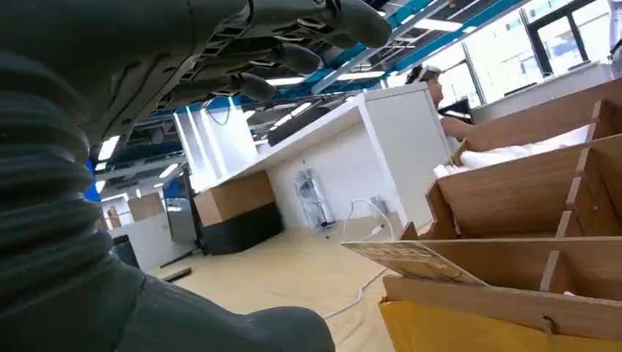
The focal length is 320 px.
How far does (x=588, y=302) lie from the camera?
0.373 ft

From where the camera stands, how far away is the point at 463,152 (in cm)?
27.2

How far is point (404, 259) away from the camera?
16.0 centimetres

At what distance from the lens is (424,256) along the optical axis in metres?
0.143
